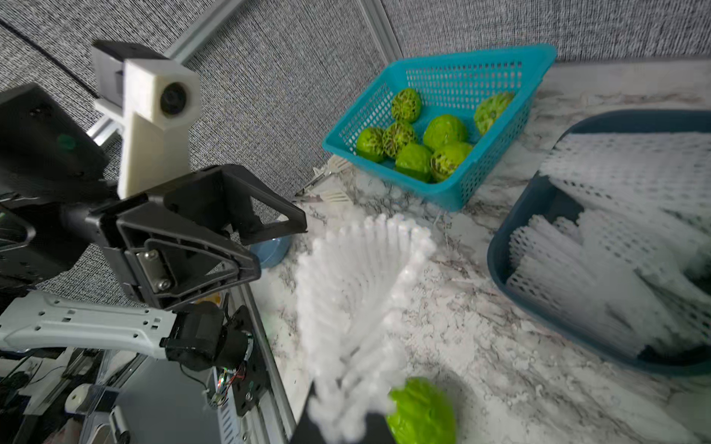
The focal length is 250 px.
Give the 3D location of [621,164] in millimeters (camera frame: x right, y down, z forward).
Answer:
(258, -52, 252)

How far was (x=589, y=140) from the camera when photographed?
290 mm

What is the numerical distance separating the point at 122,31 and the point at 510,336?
824mm

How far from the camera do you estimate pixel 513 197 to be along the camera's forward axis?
1.267 feet

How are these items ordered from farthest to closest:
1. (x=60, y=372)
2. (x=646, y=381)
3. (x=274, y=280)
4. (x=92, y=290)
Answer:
(x=60, y=372) > (x=92, y=290) > (x=274, y=280) > (x=646, y=381)

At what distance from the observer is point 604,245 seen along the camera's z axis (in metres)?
0.239

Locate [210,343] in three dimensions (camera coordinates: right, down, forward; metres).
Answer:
(-0.233, 0.181, 0.400)

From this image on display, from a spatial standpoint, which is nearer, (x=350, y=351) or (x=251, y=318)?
(x=350, y=351)

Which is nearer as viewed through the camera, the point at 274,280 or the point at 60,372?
the point at 274,280

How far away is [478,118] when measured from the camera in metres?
0.421

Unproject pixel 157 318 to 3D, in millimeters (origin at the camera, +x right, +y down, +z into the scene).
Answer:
(-311, 141, 389)

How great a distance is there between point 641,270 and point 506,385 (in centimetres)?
16.0

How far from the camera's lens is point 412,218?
1.526ft

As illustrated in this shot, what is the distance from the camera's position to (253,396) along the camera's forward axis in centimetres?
43.1

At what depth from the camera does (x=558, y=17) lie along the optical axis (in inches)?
17.02

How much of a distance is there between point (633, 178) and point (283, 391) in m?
0.511

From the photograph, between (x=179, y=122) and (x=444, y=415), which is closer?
(x=179, y=122)

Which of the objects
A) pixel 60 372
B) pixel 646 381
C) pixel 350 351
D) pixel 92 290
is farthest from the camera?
pixel 60 372

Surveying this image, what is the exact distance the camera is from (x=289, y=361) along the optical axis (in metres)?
0.443

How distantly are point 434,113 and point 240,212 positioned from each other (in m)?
0.509

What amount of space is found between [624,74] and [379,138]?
39.3 centimetres

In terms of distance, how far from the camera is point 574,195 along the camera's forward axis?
29.7 cm

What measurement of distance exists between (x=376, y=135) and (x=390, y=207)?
0.154m
